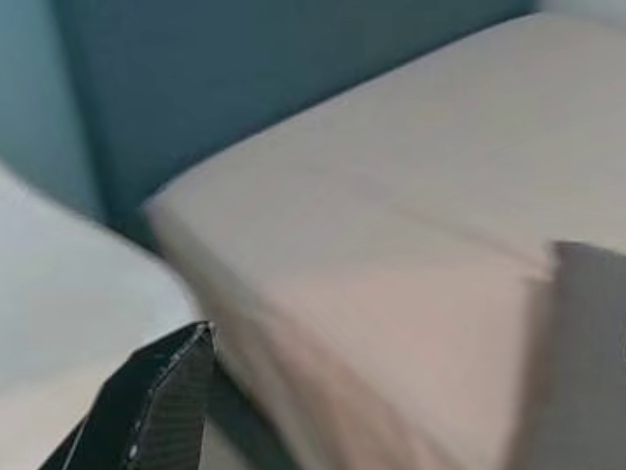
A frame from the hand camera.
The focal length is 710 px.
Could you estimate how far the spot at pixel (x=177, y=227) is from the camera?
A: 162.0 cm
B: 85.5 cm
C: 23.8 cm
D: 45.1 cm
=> B
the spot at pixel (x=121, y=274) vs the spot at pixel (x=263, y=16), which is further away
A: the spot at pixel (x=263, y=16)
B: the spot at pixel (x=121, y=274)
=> A
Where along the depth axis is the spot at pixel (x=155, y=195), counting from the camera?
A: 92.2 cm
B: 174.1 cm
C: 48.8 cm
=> A
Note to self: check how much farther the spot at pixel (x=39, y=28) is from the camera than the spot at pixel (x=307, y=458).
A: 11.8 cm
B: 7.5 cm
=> A
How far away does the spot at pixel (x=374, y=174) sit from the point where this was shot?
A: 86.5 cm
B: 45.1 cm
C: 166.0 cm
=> A
